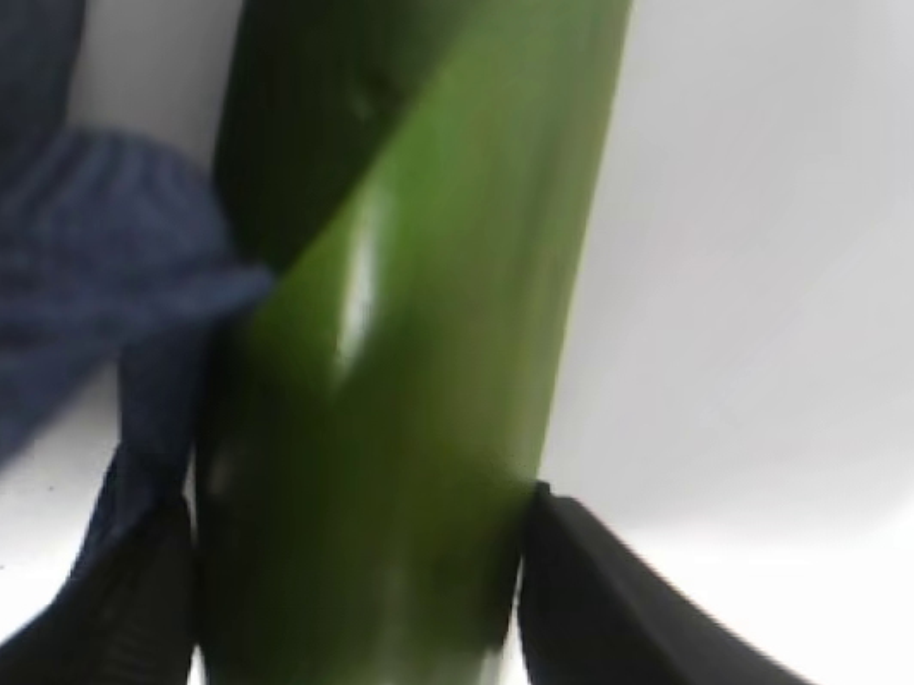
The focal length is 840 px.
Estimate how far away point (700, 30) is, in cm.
10.9
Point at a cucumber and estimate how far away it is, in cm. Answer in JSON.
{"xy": [408, 162], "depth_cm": 8.8}
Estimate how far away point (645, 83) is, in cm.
11.2
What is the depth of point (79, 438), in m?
0.143
